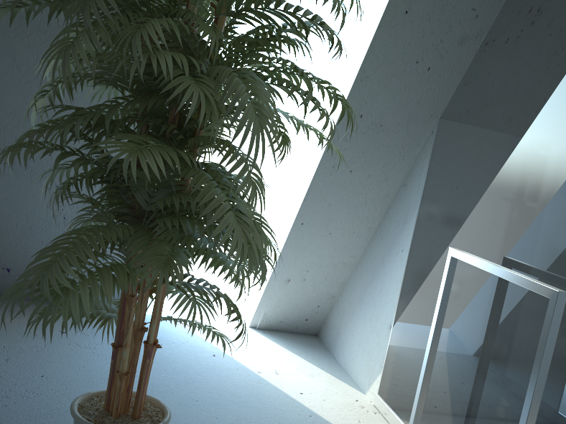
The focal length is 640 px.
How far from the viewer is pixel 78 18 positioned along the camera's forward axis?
143cm

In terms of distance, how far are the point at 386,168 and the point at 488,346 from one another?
1119mm

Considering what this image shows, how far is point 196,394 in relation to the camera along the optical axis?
271 cm

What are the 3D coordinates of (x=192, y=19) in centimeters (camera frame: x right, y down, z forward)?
(-22, -46, 155)

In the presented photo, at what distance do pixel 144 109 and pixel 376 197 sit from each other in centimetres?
167

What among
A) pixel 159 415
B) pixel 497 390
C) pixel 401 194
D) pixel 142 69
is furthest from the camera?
pixel 401 194

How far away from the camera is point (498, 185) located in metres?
2.28

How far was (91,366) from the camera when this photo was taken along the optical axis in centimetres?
278

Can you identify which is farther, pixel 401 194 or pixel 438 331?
pixel 401 194

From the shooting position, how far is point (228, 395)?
9.04ft

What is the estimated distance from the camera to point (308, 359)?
11.4 ft

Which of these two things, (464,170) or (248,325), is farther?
(248,325)

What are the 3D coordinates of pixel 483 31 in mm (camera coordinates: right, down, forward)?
(810, -730, 2560)

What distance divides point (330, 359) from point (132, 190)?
2.16m

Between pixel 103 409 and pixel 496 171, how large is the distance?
5.10 feet

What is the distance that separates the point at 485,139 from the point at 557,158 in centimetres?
45

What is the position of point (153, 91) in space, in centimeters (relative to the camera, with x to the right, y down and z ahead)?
(-34, -32, 169)

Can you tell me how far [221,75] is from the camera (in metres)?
1.44

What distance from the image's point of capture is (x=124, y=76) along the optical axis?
1645 millimetres

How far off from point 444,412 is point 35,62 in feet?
6.85

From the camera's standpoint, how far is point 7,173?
2.93 meters

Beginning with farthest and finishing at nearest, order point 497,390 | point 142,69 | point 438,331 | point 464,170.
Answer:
1. point 464,170
2. point 438,331
3. point 497,390
4. point 142,69

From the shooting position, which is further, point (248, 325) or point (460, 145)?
point (248, 325)
